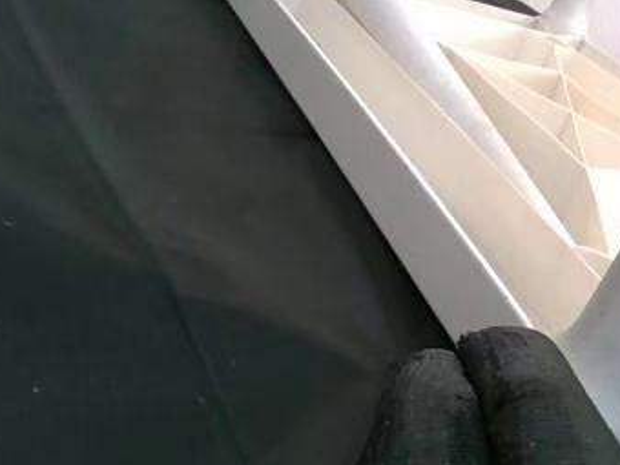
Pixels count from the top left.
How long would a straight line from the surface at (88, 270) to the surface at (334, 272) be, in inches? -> The distance is about 4 in.
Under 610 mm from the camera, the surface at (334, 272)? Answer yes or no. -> Yes.
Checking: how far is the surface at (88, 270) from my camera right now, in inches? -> Roughly 11 in from the viewpoint.
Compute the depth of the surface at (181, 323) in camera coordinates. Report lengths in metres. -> Depth: 0.26 m.
